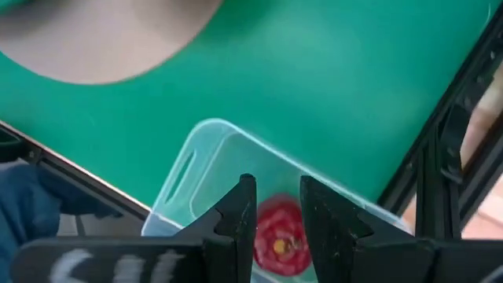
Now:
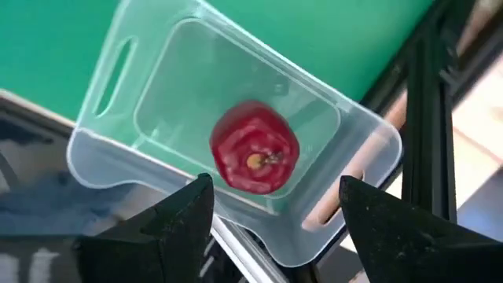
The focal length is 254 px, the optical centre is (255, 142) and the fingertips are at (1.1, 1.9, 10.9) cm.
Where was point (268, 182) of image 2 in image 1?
[292, 265]
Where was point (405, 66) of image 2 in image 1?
[416, 163]
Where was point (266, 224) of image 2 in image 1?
out of view
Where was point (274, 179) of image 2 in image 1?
[297, 263]
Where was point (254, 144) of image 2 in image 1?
[279, 231]
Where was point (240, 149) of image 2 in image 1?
[268, 236]
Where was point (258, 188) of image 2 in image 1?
[285, 270]
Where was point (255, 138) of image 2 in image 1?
[280, 226]
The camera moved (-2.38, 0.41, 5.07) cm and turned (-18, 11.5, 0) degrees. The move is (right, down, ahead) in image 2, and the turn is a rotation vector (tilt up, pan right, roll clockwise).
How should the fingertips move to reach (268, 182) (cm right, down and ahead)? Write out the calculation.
In image 1: (292, 265)
Lens distortion: small
Corrected for the turn = (292, 265) rotated by (18, -11.5, 0) degrees = (239, 176)
Shift in x = 239 - 268 = -29 px
Pixels from centre = 239 - 255 = -16 px
Depth = (focal length * move right - pixels from centre * move ahead) / shift = (254 * (-2.38) - (-16) * 5.07) / (-29) = (-604.52 - (-81.12)) / (-29) = -523.4 / (-29) = 18.0 cm
Right of the camera = (x - centre x) * depth / focal length = (268 - 255) * 18.0 / 254 = 0.9 cm
Down from the camera = (y - centre y) * depth / focal length = (182 - 142) * 18.0 / 254 = 2.8 cm
From the fingertips = (right, down, depth) - fingertips = (0.9, 2.8, 18.0) - (1.1, 1.9, 10.9) = (-0.2, 0.9, 7.1) cm
Between the fingers? no
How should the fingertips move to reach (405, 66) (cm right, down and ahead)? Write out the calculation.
In image 1: (416, 163)
Lens distortion: small
Corrected for the turn = (416, 163) rotated by (18, -11.5, 0) degrees = (354, 84)
Shift in x = 354 - 405 = -51 px
Pixels from centre = 354 - 255 = 99 px
Depth = (focal length * move right - pixels from centre * move ahead) / shift = (254 * (-2.38) - 99 * 5.07) / (-51) = (-604.52 - 501.93) / (-51) = -1106.45 / (-51) = 21.7 cm
Right of the camera = (x - centre x) * depth / focal length = (405 - 255) * 21.7 / 254 = 12.8 cm
Down from the camera = (y - centre y) * depth / focal length = (66 - 142) * 21.7 / 254 = -6.5 cm
From the fingertips = (right, down, depth) - fingertips = (12.8, -6.5, 21.7) - (1.1, 1.9, 10.9) = (11.7, -8.4, 10.8) cm
Between the fingers? no
